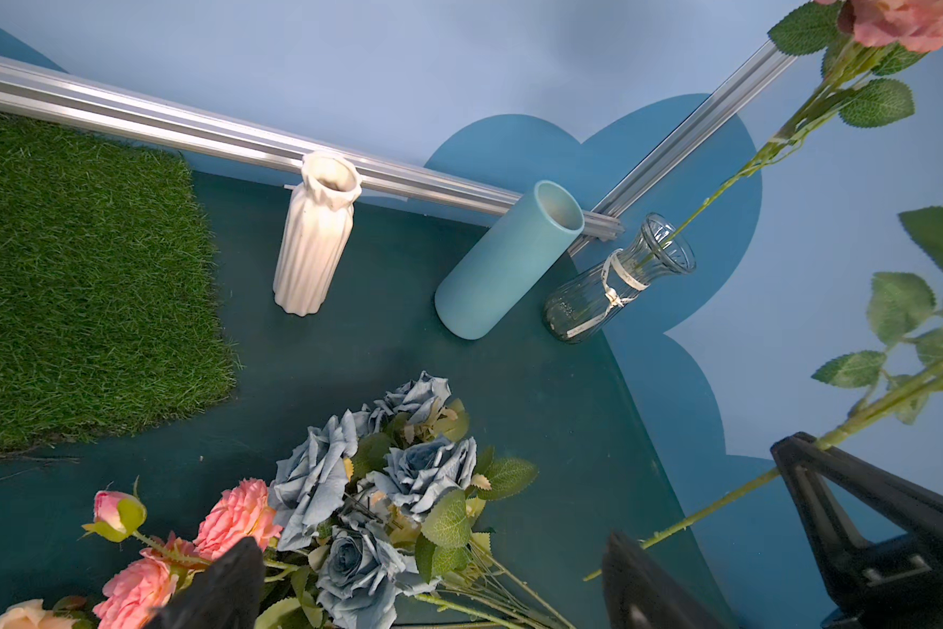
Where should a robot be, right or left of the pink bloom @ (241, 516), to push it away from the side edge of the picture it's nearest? Left.
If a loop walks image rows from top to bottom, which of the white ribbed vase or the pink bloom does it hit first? The white ribbed vase.
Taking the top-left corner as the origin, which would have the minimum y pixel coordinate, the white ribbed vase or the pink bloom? The white ribbed vase.
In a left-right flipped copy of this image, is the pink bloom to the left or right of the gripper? Right.
